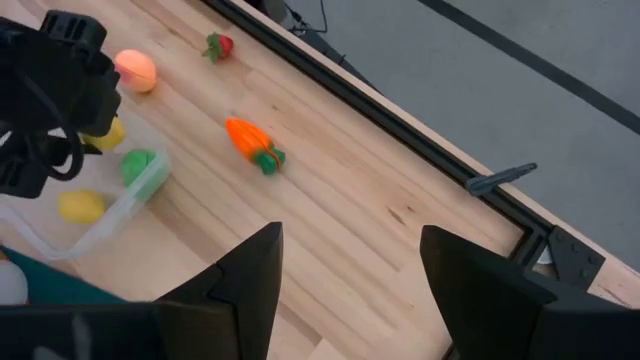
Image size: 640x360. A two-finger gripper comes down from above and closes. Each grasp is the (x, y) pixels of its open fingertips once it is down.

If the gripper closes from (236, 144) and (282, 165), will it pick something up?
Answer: No

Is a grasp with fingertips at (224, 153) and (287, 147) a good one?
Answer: Yes

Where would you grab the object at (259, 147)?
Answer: [[237, 161], [271, 132]]

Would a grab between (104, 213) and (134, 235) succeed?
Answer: Yes

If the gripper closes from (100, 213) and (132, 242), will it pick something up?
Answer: Yes

